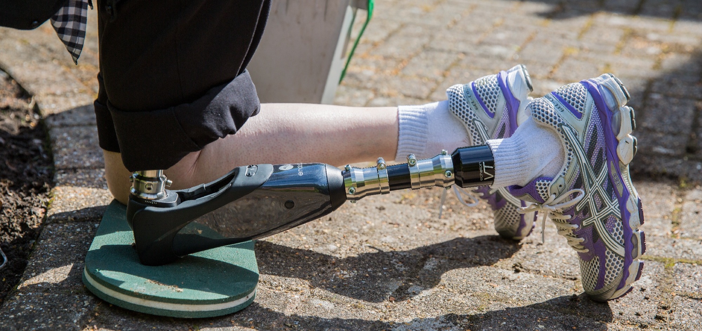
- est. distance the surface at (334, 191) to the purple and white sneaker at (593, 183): 30.7cm
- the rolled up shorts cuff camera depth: 100.8cm
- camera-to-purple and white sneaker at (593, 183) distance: 107.3cm
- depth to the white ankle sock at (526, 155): 106.7cm
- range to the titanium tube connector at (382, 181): 105.0cm
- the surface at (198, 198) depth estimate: 105.5cm
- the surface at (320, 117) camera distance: 115.9cm
